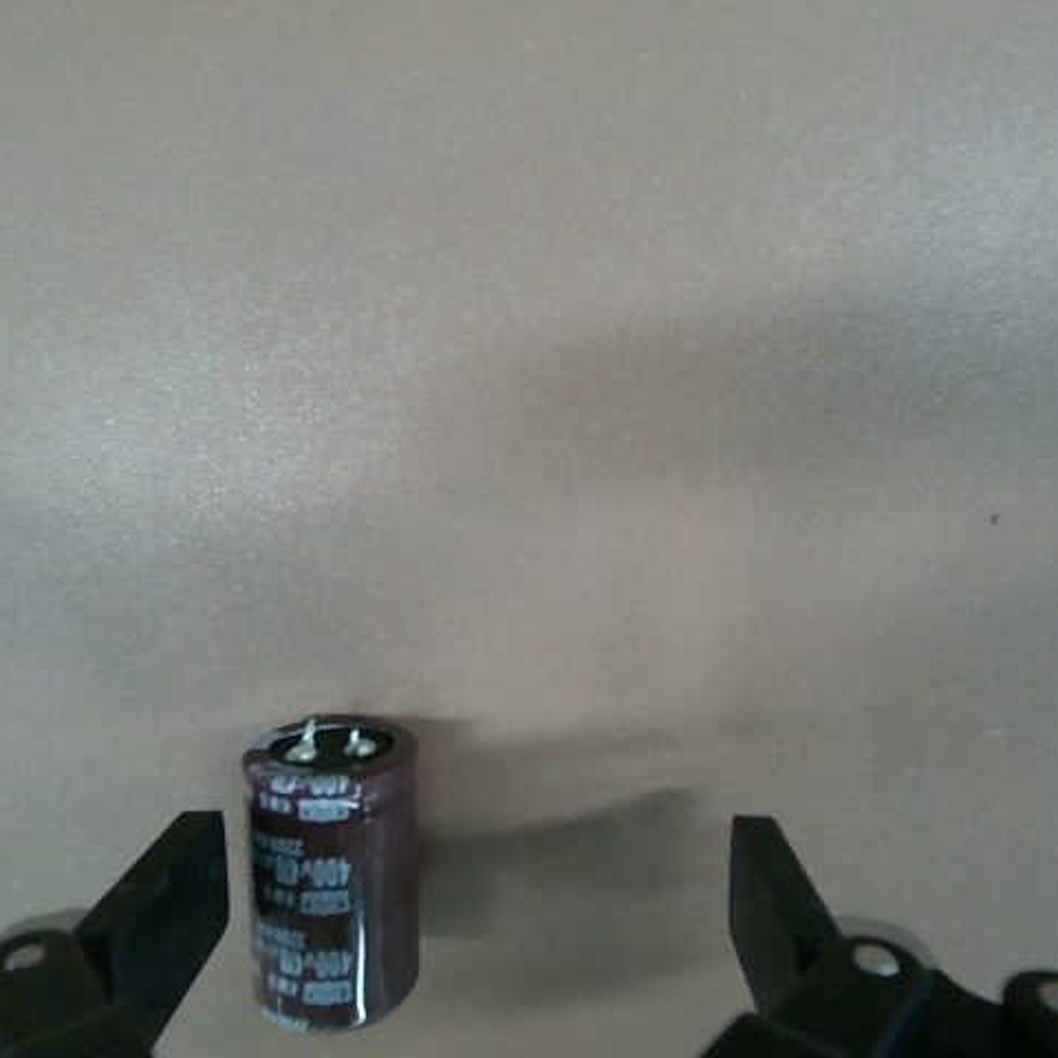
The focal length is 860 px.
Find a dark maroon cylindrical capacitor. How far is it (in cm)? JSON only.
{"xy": [331, 794], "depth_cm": 14.0}
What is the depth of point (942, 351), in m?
0.148
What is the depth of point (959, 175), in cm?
14.3
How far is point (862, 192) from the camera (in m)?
0.145
